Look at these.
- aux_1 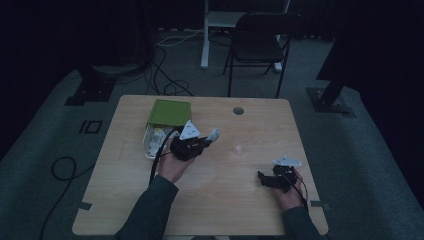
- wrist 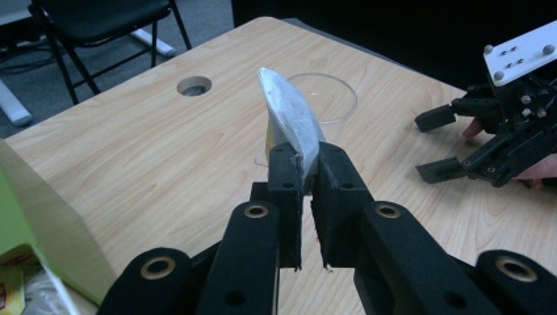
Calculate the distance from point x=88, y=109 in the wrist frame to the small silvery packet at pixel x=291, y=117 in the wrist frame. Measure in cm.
About 36.9cm

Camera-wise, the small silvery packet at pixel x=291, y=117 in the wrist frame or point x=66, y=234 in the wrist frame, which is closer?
The small silvery packet at pixel x=291, y=117 in the wrist frame

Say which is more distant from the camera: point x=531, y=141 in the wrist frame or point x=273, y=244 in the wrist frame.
Point x=531, y=141 in the wrist frame

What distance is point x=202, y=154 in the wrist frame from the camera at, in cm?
About 32.5cm

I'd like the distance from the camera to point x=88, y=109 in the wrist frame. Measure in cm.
About 37.4cm

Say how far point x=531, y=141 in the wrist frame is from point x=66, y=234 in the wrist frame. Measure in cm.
About 35.4cm

